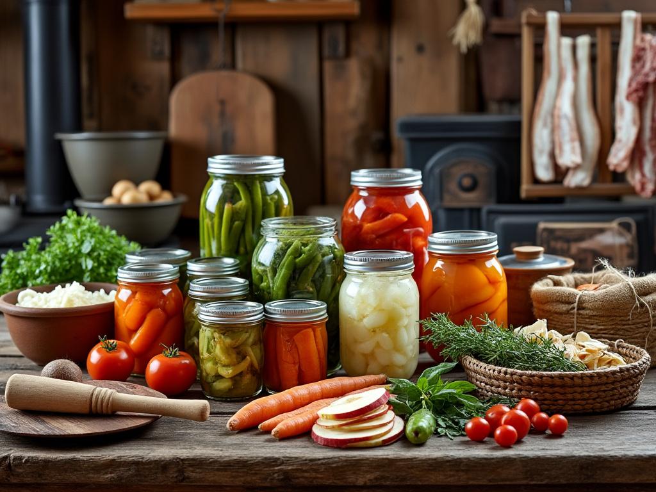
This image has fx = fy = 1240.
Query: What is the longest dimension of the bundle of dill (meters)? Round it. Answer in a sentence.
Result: Measured along its longest side, the bundle of dill is about 0.2 metres.
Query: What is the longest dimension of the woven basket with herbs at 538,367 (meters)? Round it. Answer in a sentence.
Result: Measured along its longest side, the woven basket with herbs at 538,367 is about 0.3 metres.
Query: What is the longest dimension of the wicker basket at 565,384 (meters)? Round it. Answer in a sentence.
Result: Measured along its longest side, the wicker basket at 565,384 is about 0.2 metres.
